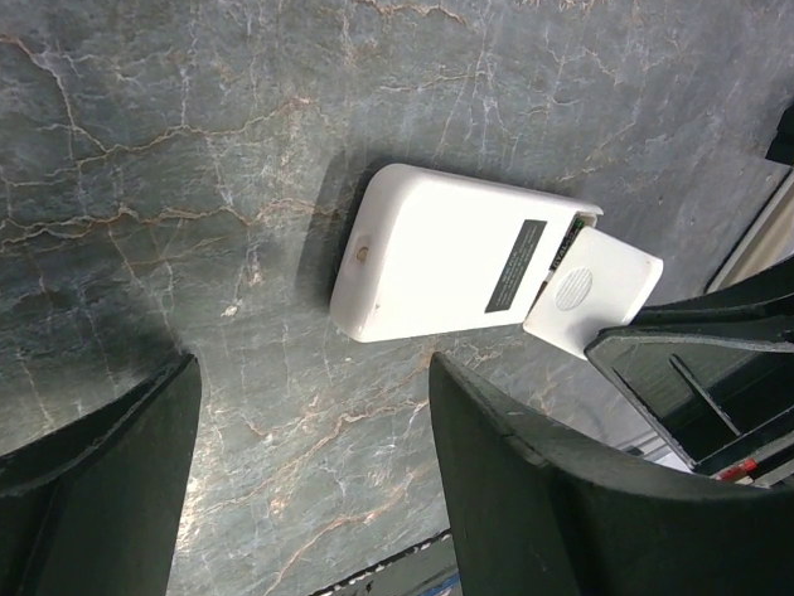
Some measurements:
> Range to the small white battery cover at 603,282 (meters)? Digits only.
0.209
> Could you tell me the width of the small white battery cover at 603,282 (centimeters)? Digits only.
3.4
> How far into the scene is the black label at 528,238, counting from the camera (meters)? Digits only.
0.195
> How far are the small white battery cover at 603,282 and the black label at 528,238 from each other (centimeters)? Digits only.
4.0
